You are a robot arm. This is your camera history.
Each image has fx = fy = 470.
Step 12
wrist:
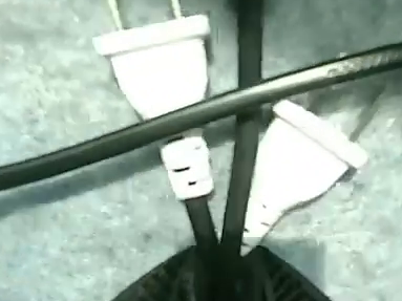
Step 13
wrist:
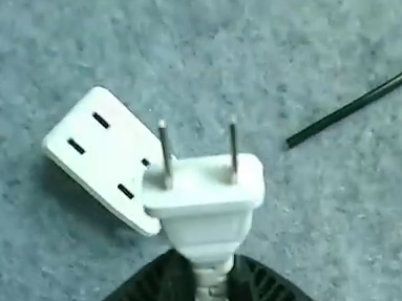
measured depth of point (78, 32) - 18.4 centimetres
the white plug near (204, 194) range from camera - 9.8 centimetres
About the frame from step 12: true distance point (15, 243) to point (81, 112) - 3.5 centimetres
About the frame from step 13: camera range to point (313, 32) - 18.7 centimetres
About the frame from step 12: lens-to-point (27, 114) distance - 10.9 centimetres
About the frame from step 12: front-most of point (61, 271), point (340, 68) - point (340, 68)
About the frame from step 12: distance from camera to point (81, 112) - 10.8 centimetres
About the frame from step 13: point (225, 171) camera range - 10.1 centimetres
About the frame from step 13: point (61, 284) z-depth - 18.5 centimetres
